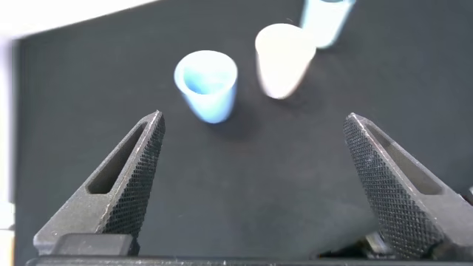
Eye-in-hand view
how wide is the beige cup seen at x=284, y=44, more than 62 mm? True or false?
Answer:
True
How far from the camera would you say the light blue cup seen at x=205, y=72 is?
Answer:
The camera is separated from the light blue cup seen at x=205, y=72 by 366 mm.
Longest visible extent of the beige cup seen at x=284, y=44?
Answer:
The actual length of the beige cup seen at x=284, y=44 is close to 115 mm.
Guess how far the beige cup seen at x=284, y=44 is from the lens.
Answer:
The beige cup seen at x=284, y=44 has a depth from the camera of 369 mm.
